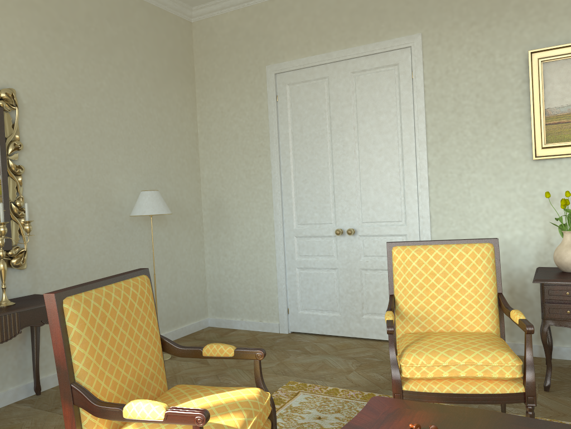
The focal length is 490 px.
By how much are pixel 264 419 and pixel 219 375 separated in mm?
2074

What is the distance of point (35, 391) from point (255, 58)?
372 cm

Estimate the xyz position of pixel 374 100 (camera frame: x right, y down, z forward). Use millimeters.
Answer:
(845, -1077, 4670)

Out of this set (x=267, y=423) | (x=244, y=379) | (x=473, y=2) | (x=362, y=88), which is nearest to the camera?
(x=267, y=423)

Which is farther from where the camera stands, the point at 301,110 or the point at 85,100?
the point at 301,110

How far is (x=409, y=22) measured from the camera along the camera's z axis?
14.7ft

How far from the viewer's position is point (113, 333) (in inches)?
77.3

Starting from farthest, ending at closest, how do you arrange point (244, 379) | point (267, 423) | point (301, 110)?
point (301, 110)
point (244, 379)
point (267, 423)

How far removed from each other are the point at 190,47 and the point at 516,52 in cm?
341

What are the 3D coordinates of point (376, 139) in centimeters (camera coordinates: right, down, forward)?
(86, -71, 468)

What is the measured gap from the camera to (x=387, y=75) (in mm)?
4605

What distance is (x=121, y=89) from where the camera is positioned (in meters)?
4.70

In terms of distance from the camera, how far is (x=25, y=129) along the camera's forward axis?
3.84m

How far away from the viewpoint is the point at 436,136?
4395mm

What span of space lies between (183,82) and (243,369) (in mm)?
3165

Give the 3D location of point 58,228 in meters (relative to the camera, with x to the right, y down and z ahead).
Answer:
(-1.87, 0.11, 4.06)

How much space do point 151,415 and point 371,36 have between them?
4.01 m

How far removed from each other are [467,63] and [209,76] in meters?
2.78

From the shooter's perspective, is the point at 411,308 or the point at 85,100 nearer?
the point at 411,308

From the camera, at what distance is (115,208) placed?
459 cm

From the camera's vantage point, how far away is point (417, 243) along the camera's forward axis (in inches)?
121

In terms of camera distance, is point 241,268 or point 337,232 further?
point 241,268

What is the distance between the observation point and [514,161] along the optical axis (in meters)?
4.10
